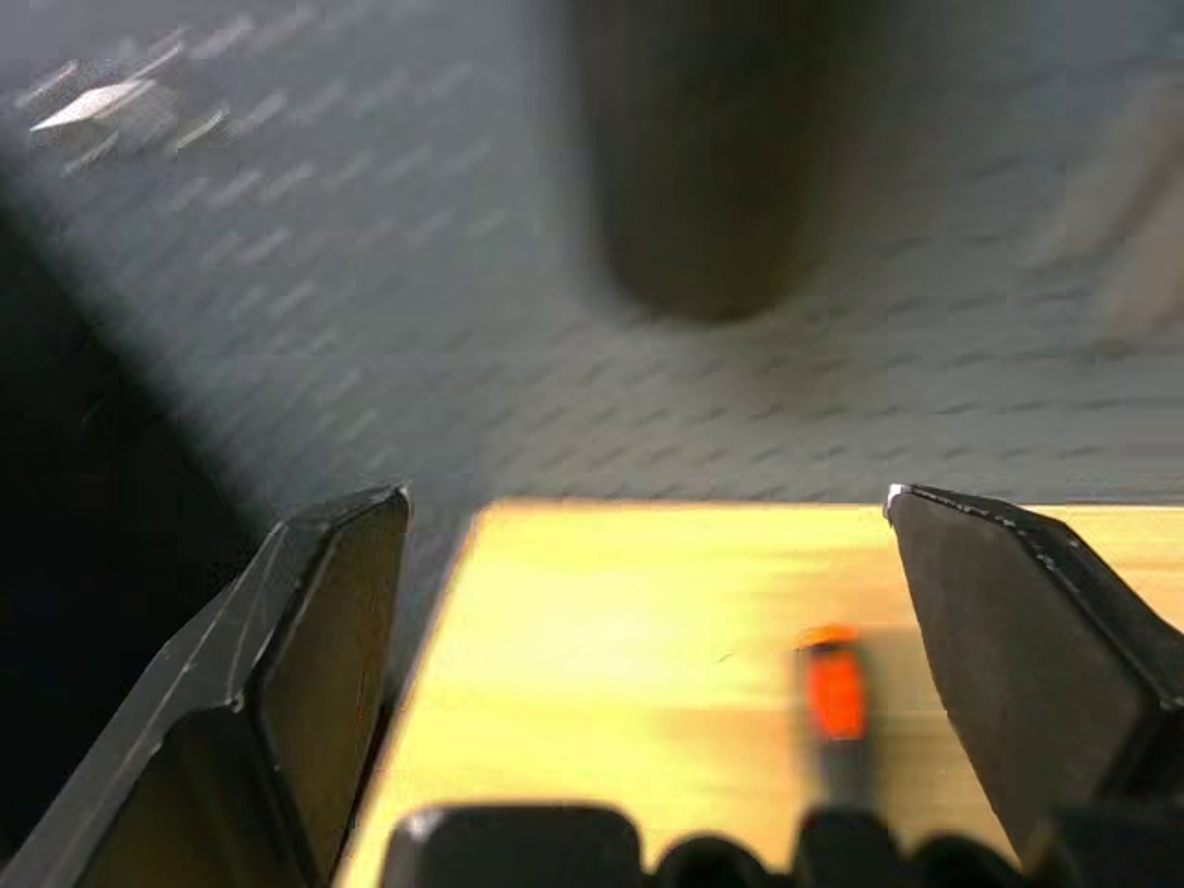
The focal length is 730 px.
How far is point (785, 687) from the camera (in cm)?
26.6
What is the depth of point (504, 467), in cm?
36.9
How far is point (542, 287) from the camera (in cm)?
28.8
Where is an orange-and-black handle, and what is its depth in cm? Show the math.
Location: (833, 657)
Edges: (809, 721), (868, 715)
Span in the image = sqrt((868 - 809)^2 + (721 - 715)^2) = 59 px
True span ≈ 2.0 cm
Depth = focal length * true span / span in the image = 730 * 2.0 / 59 = 24.7 cm
